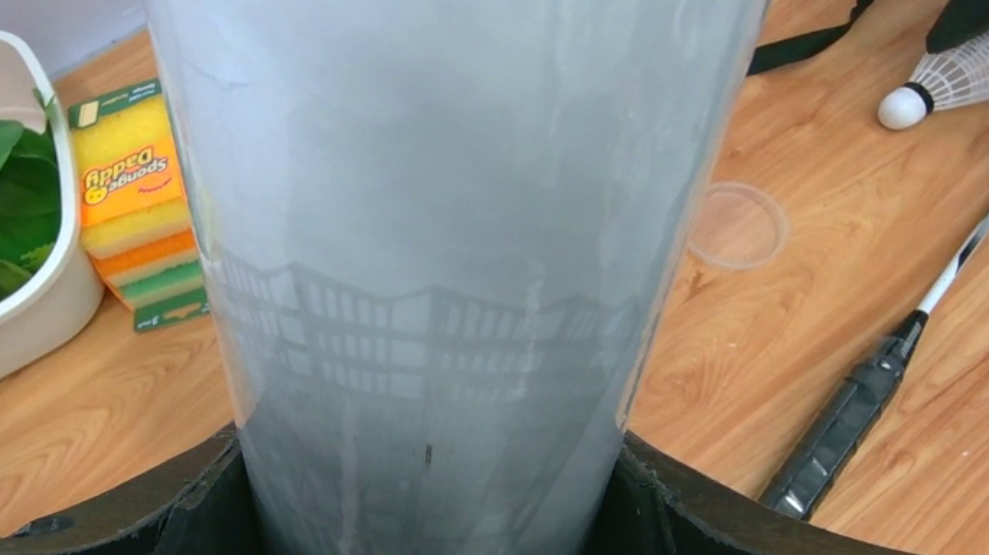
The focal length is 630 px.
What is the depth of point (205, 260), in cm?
7.7
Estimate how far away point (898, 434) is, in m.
0.344
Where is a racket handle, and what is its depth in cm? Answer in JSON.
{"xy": [848, 415], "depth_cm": 33.1}
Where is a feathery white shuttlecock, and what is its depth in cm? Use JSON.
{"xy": [976, 72], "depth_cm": 40.6}
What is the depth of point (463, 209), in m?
0.059
